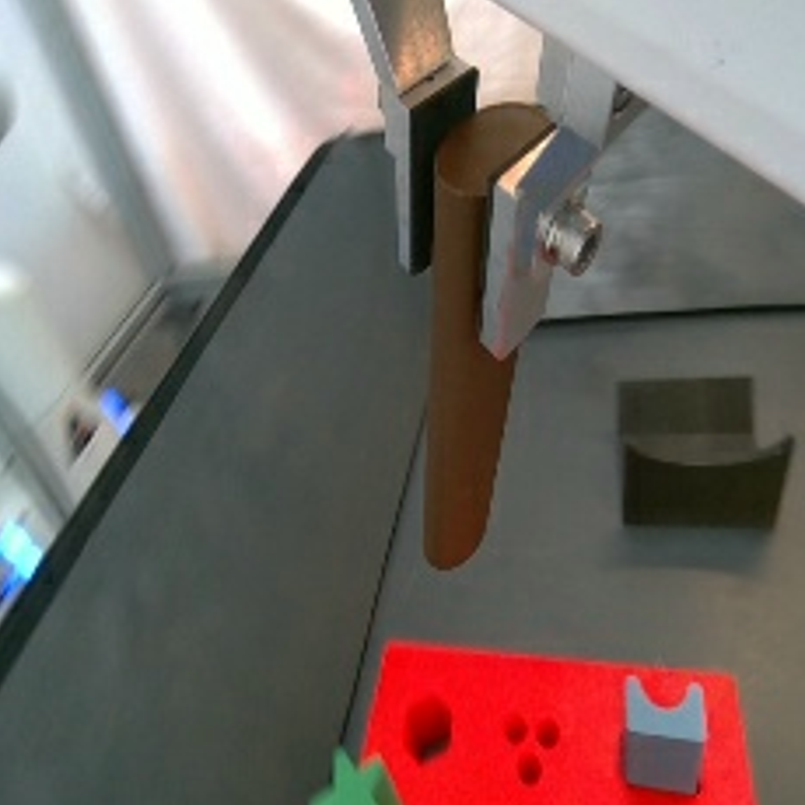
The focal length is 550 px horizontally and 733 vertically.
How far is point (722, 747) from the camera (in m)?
0.31
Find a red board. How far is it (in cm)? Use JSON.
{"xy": [474, 743], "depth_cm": 34.5}
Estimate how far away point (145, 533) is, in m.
0.38
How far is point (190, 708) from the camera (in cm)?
35.6
